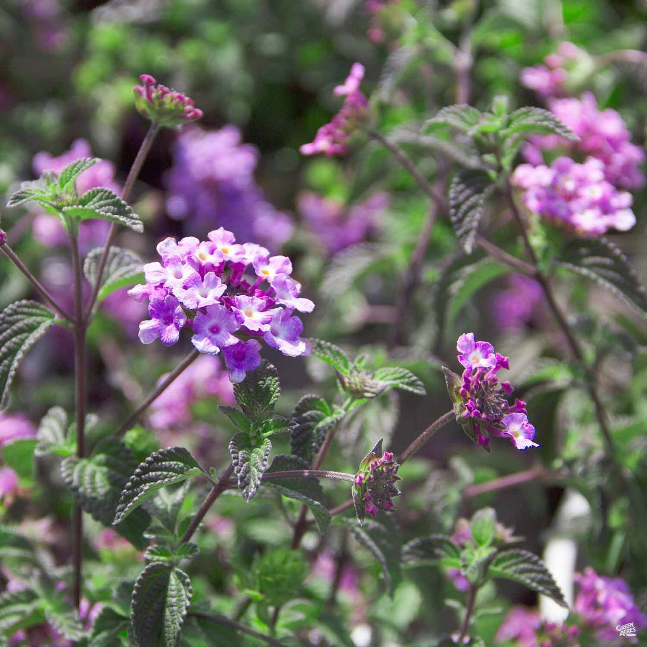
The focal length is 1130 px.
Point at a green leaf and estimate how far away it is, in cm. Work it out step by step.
Position in the image: (106, 485)
Endpoints: (90, 456), (137, 547)
Apparent size = √((137 − 90)² + (547 − 456)²) = 102 px
True size ≈ 2.3 cm
Distance = focal length × true size / apparent size = 1130 × 2.3 / 102 = 25.5 cm
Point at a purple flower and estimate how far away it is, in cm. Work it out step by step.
Position in the image: (574, 196)
Endpoints: (514, 174), (635, 218)
Apparent size = √((635 − 514)² + (218 − 174)²) = 129 px
True size ≈ 3.5 cm
Distance = focal length × true size / apparent size = 1130 × 3.5 / 129 = 30.7 cm
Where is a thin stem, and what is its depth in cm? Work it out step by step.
Position in the image: (77, 405)
Endpoints: (72, 234), (77, 606)
Apparent size = √((77 − 72)² + (606 − 234)²) = 372 px
True size ≈ 8.6 cm
Distance = focal length × true size / apparent size = 1130 × 8.6 / 372 = 26.1 cm
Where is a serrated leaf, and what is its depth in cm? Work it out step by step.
Position in the image: (156, 478)
Endpoints: (112, 521), (190, 454)
Apparent size = √((190 − 112)² + (521 − 454)²) = 103 px
True size ≈ 2.1 cm
Distance = focal length × true size / apparent size = 1130 × 2.1 / 103 = 23.0 cm
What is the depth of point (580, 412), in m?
0.34
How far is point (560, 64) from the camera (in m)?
0.41
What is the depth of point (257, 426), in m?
0.23
